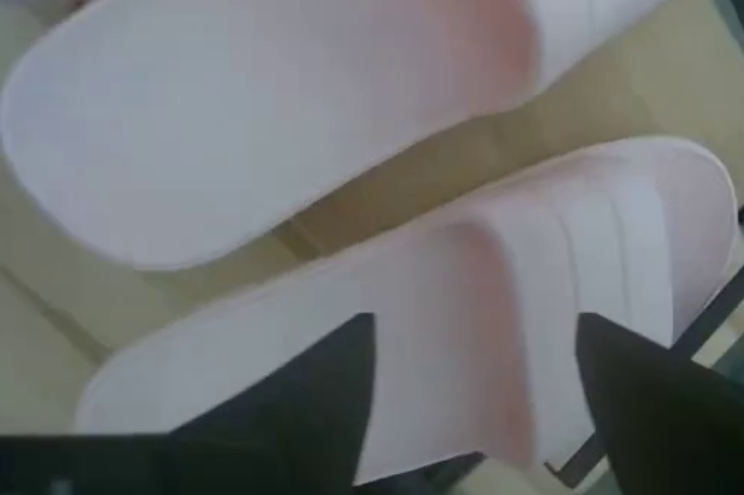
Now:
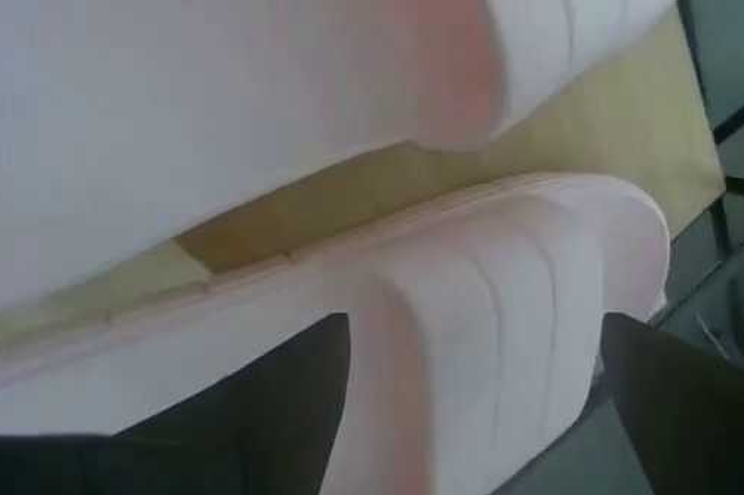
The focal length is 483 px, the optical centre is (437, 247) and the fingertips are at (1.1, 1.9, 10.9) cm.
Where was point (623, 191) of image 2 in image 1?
[677, 145]
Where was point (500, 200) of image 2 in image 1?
[564, 162]
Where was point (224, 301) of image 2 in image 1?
[344, 262]
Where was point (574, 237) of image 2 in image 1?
[631, 178]
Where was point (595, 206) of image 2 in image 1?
[649, 155]
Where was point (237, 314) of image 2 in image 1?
[355, 272]
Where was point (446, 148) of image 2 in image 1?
[499, 110]
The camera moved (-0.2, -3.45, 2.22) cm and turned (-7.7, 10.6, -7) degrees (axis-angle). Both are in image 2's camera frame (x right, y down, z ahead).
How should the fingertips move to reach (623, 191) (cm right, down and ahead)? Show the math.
Match in image 1: (677, 145)
Lens distortion: small
Without the rotation = (677, 145) rotated by (7.7, -10.6, 7) degrees = (594, 109)
Disparity in y = 109 - 191 = -82 px
Pixels from centre = 109 - 247 = -138 px
Depth = (focal length × move down - pixels from centre × move ahead) / disparity = (483 × (-3.45) - (-138) × 2.22) / (-82) = (-1666.35 - (-306.36)) / (-82) = -1359.99 / (-82) = 16.6 cm
Right of the camera = (x - centre x) × depth / focal length = (623 - 437) × 16.6 / 483 = 6.4 cm
Down from the camera = (y - centre y) × depth / focal length = (191 - 247) × 16.6 / 483 = -1.9 cm
From the fingertips = (right, down, depth) - fingertips = (6.4, -1.9, 16.6) - (1.1, 1.9, 10.9) = (5.3, -3.8, 5.7) cm
Between the fingers? no
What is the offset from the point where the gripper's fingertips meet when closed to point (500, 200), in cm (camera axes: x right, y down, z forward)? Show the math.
Match in image 1: (564, 162)
Lens distortion: small
Without the rotation = (564, 162) rotated by (7.7, -10.6, 7) degrees = (488, 108)
Disparity in y = 108 - 200 = -92 px
Pixels from centre = 108 - 247 = -139 px
Depth = (focal length × move down - pixels from centre × move ahead) / disparity = (483 × (-3.45) - (-139) × 2.22) / (-92) = (-1666.35 - (-308.58)) / (-92) = -1357.77 / (-92) = 14.8 cm
Right of the camera = (x - centre x) × depth / focal length = (500 - 437) × 14.8 / 483 = 1.9 cm
Down from the camera = (y - centre y) × depth / focal length = (200 - 247) × 14.8 / 483 = -1.4 cm
From the fingertips = (right, down, depth) - fingertips = (1.9, -1.4, 14.8) - (1.1, 1.9, 10.9) = (0.8, -3.3, 3.9) cm
Between the fingers? no
